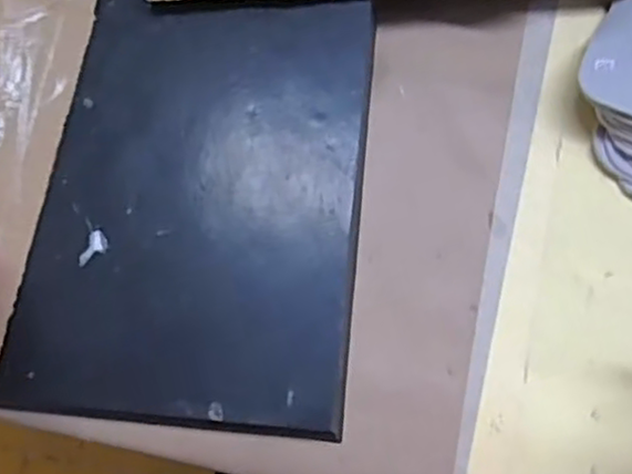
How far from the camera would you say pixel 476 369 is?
1.010 feet

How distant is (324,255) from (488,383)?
0.087 metres

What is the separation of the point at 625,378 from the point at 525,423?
4.6 cm

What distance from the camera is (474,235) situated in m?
0.318

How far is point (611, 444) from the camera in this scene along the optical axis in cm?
29.8

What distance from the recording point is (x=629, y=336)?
0.306 m

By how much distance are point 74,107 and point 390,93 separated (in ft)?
0.428

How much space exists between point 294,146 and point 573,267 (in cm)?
12.7

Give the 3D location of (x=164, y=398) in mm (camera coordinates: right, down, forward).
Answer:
(-57, 62, 290)

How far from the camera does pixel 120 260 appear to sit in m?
0.299

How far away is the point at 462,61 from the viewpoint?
0.328 meters

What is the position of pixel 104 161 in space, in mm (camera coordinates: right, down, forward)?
(-84, -30, 305)

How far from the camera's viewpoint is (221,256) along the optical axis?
0.298 meters

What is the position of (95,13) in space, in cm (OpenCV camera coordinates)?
(-8.9, -9.0, 31.3)

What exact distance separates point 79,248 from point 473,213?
0.531 feet

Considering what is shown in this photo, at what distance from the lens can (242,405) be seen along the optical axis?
288 mm

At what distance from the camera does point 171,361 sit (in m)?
0.292
